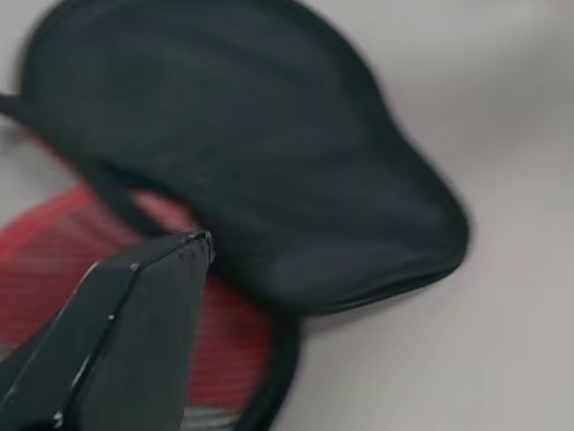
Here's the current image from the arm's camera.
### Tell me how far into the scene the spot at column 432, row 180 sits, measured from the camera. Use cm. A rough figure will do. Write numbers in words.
thirty centimetres

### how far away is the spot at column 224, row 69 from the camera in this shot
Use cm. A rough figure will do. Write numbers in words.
thirty-five centimetres

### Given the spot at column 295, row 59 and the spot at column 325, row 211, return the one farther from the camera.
the spot at column 295, row 59

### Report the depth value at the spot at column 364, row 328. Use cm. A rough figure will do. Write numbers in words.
twenty-five centimetres

